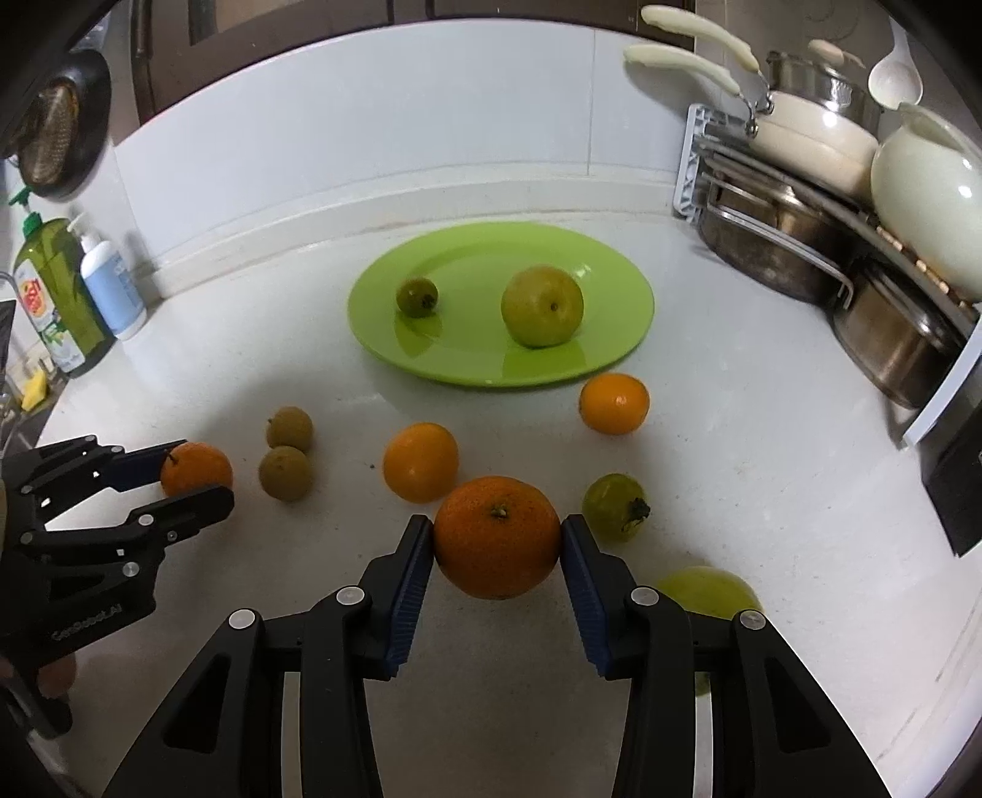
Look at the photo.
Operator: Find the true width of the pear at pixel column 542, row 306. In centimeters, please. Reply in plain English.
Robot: To fit around the pear at pixel column 542, row 306, the fingers should spread 4.7 cm.
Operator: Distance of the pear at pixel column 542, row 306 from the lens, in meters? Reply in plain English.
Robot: The pear at pixel column 542, row 306 has a depth from the camera of 0.198 m.
